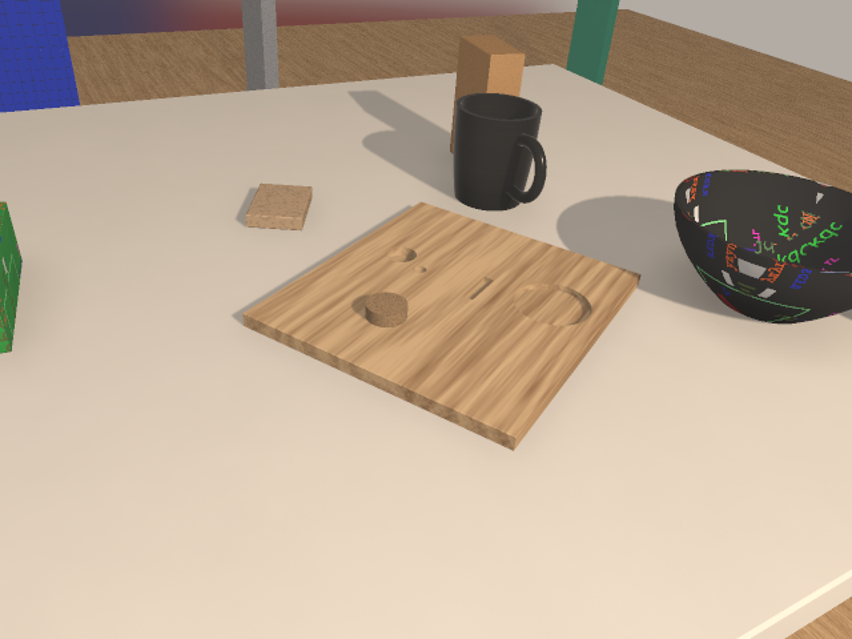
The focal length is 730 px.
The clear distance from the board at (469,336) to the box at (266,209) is 2.2 inches.
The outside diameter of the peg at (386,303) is 1.1 inches.
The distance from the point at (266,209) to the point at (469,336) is 8.8 inches.
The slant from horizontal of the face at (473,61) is 90 degrees.
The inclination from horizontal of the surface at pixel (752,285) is 61 degrees.
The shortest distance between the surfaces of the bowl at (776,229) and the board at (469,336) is 1.4 inches.
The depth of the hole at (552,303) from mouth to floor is 0.2 inches.
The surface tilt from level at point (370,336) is 0 degrees.
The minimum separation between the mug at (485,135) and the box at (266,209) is 5.0 inches.
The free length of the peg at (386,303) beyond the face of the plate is 0.4 inches.
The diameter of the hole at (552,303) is 2.1 inches.
